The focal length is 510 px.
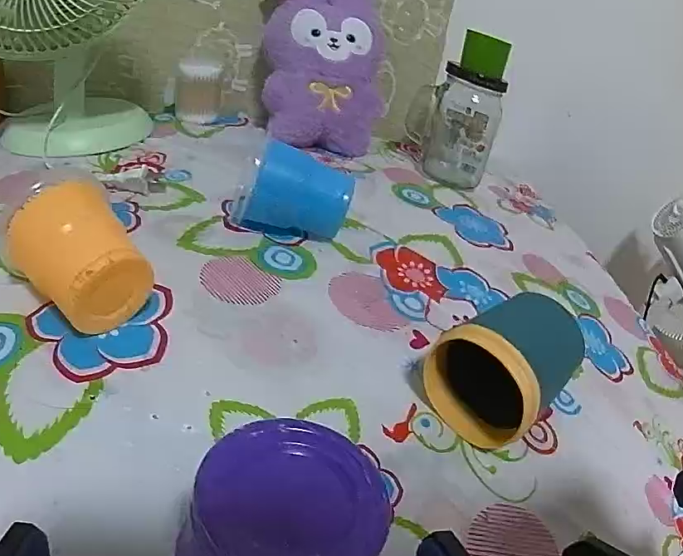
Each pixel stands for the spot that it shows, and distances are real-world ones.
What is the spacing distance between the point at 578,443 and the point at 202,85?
20.85 inches

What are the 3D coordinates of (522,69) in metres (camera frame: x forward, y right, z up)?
(0.669, 0.272, 0.309)

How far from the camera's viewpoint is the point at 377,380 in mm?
283

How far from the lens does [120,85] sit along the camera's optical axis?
0.585 metres

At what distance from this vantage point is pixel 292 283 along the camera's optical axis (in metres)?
0.340

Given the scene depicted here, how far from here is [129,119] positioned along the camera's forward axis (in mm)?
510

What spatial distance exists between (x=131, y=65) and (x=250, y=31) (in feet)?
0.504

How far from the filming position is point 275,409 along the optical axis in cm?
24.6

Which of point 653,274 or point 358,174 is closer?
point 358,174

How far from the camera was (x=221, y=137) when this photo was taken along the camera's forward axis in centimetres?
55.8

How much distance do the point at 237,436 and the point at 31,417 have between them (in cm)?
13.9

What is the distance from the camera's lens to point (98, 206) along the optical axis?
0.854 feet

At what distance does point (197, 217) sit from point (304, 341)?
157 mm

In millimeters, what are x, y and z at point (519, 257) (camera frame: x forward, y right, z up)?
(479, 174, 26)

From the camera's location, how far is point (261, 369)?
267 mm

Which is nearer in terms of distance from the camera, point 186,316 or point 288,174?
point 186,316

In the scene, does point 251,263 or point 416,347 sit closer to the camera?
point 416,347

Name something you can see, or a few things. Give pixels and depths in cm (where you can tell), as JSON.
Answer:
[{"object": "orange cup", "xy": [79, 255], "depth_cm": 23.4}, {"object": "glass jar", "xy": [465, 122]}, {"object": "table", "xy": [91, 459], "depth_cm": 19.3}, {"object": "purple plush toy", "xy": [328, 64], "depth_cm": 53.4}, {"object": "purple cup", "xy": [280, 550], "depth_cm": 10.7}, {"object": "blue cup", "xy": [295, 199], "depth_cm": 36.7}]
